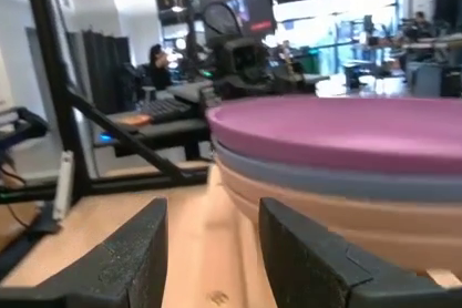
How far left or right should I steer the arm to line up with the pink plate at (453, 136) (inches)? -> right 6.6
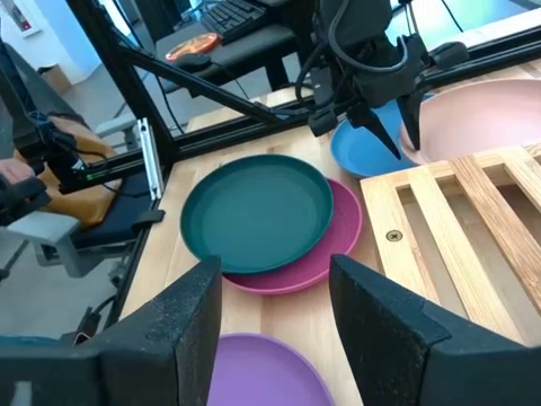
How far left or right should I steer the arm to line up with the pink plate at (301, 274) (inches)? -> right 2.1
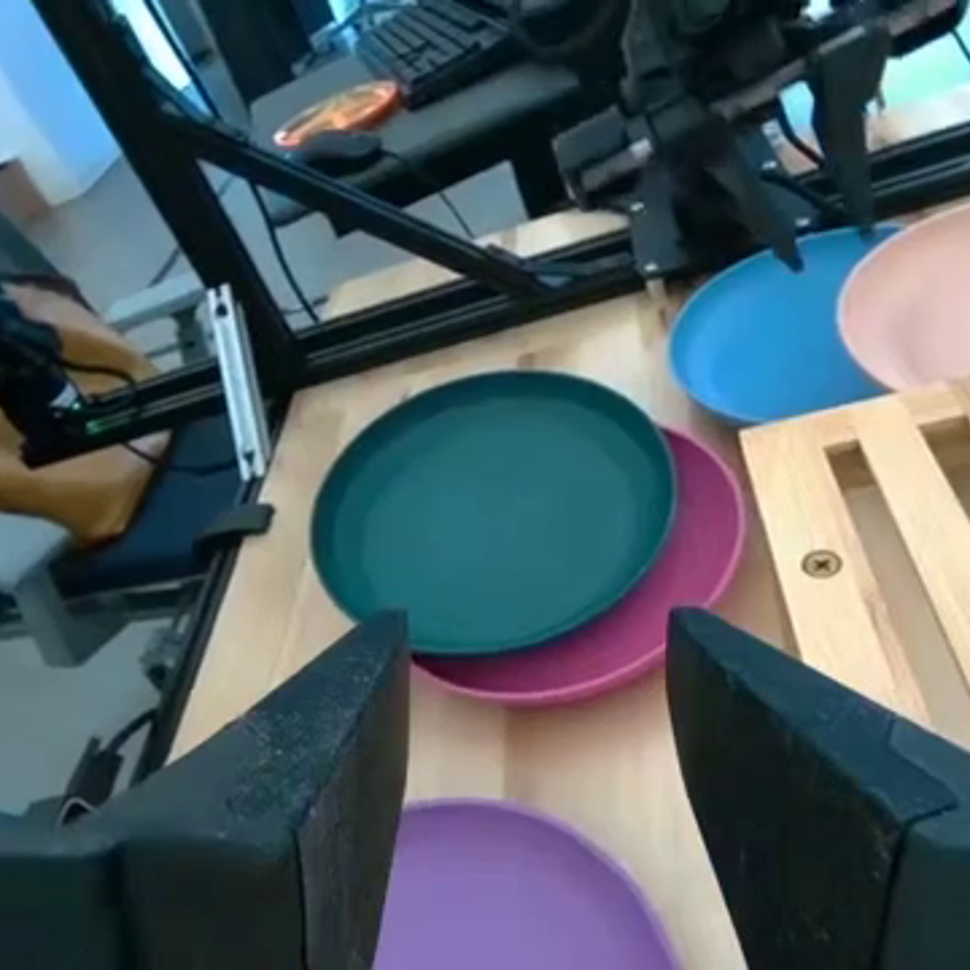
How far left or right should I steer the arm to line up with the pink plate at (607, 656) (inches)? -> right 2.2
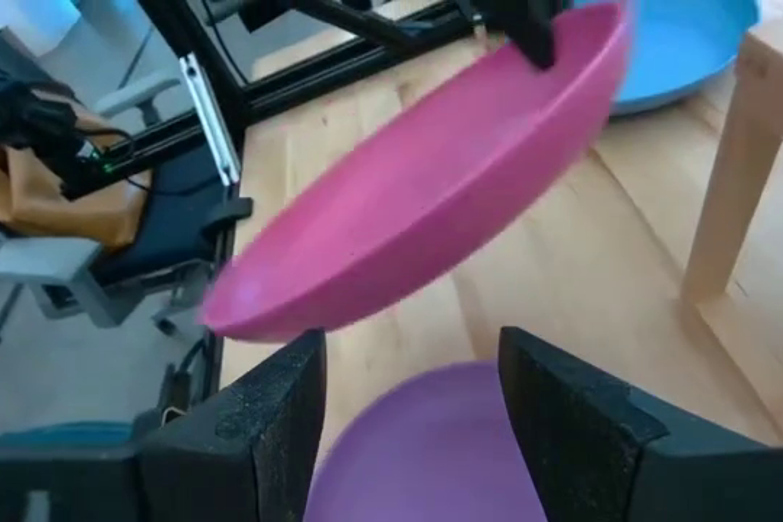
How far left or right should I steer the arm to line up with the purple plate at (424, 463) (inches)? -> right 0.8
